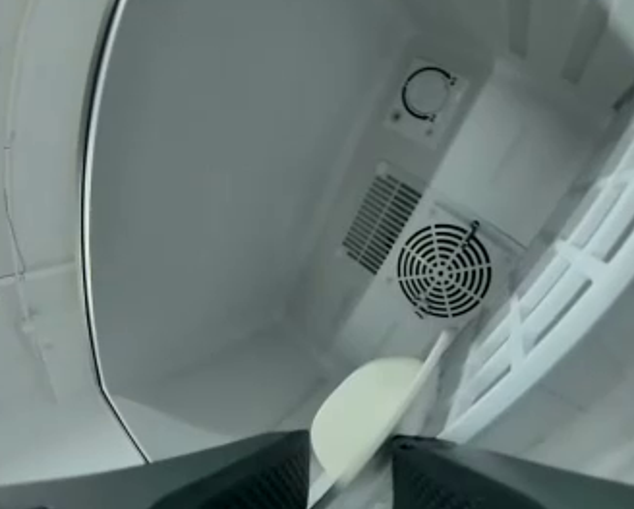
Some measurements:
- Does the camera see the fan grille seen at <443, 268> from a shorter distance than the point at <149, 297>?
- no
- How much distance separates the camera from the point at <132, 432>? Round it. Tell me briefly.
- Roughly 19 centimeters from the viewpoint.
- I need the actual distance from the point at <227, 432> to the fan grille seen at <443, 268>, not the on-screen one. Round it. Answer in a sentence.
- It comes to 23 centimeters.
